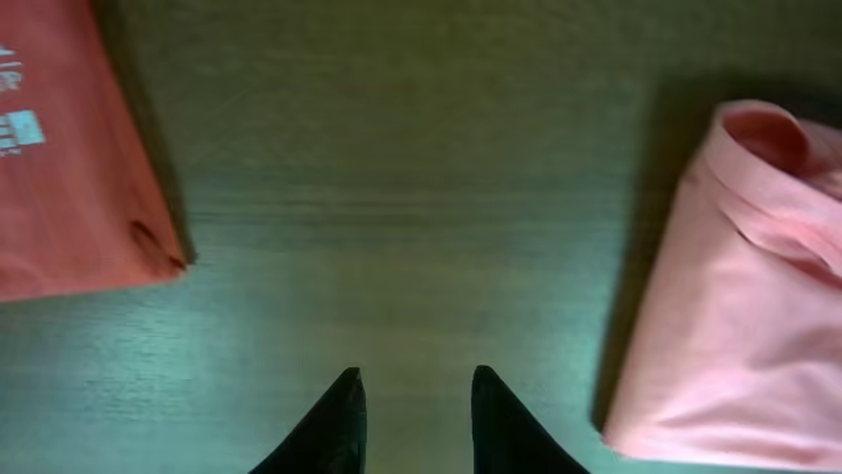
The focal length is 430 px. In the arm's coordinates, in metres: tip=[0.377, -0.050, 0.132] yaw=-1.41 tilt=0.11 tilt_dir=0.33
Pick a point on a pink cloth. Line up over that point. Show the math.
Pink cloth: at (729, 396)
Going straight down, the gripper lands at: (426, 211)
Gap right in the image ≈ 0.176 m
Gap up in the image ≈ -0.101 m
Image right, in the arm's axes = (cos(yaw), sin(yaw)) = (cos(-1.41), sin(-1.41)) = (0.160, -0.987)
Image up, in the arm's axes = (-sin(yaw), cos(yaw)) = (0.987, 0.160)
Move = gap right · image right + gap up · image up = 0.176 · (0.160, -0.987) + (-0.101) · (0.987, 0.160) = (-0.072, -0.190) m
Goal = tip + move = (0.377, -0.050) + (-0.072, -0.190) = (0.305, -0.240) m
Length of the move = √((-0.072)² + (-0.190)²) = 0.203 m
Lined up already (within 0.02 m)? 0.203 ≥ 0.02, so no
